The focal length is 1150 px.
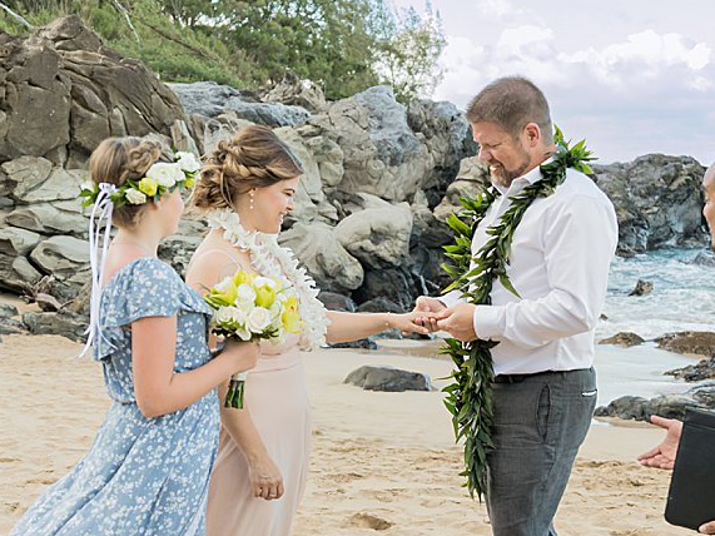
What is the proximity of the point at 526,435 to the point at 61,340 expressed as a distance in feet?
43.6

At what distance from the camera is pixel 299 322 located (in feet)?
12.8

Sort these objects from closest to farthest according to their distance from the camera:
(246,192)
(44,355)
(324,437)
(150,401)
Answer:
(150,401) → (246,192) → (324,437) → (44,355)

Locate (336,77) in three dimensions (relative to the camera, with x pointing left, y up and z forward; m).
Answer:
(0.75, 7.18, 44.17)

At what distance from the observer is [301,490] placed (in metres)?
4.21

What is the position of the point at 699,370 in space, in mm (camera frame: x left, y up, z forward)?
(-4868, -1451, 16067)

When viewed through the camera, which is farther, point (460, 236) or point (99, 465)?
point (460, 236)

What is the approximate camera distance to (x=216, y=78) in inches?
1463

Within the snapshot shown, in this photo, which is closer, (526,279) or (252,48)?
(526,279)

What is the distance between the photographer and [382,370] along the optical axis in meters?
14.0

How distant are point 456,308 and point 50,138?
18.3m

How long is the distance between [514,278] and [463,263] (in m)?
0.39

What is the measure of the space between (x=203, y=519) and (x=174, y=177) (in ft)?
3.55

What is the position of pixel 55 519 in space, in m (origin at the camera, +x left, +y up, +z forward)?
(0.93, -0.78, 3.61)

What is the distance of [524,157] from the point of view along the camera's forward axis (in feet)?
13.7

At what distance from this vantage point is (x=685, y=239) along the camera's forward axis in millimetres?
46637

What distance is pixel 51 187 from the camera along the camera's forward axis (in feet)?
68.2

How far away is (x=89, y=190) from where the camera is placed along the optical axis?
3.73 m

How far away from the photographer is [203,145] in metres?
24.5

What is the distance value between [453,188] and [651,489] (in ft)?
63.9

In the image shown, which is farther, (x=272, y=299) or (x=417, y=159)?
(x=417, y=159)

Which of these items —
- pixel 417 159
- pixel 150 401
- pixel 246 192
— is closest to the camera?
pixel 150 401

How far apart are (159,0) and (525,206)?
40.3 meters
